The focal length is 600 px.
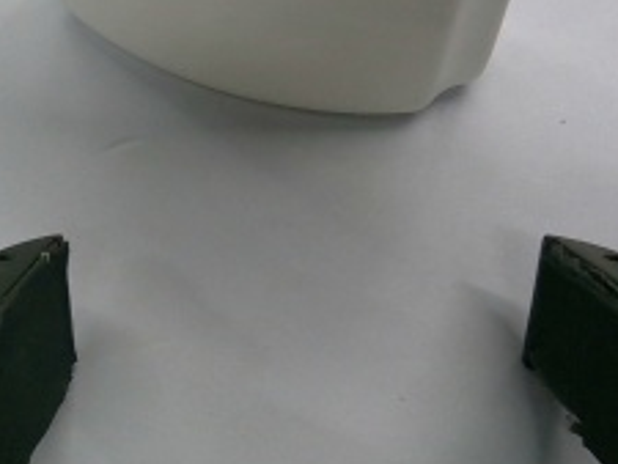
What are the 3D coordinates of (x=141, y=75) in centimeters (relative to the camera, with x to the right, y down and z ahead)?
(-3.8, -3.5, 13.0)

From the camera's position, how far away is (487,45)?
0.125 m

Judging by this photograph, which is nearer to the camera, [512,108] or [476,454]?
[476,454]

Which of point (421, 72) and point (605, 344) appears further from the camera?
point (421, 72)

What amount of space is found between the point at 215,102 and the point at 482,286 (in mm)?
66

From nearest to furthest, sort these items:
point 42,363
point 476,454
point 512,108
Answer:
point 42,363 < point 476,454 < point 512,108

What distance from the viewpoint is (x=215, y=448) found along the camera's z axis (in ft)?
0.314

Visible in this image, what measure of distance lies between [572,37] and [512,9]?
15mm

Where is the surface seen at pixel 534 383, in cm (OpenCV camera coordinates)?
(3.8, 2.6, 10.6)

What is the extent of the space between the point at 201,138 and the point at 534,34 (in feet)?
0.270

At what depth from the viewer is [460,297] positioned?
4.42 inches

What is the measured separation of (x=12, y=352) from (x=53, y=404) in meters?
0.022

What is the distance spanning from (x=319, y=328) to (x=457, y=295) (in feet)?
0.086

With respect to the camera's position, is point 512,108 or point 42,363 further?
point 512,108

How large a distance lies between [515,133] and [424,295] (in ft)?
0.144

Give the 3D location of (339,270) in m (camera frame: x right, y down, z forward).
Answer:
(0.005, 0.007, 0.113)

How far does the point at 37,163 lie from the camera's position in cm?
11.8

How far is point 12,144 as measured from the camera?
0.391ft

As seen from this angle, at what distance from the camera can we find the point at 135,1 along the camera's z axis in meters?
0.114

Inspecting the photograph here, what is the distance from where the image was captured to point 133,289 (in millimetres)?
107

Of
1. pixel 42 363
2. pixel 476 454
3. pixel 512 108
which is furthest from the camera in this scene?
pixel 512 108

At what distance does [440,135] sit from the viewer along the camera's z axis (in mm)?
129

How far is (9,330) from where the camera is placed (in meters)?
0.067
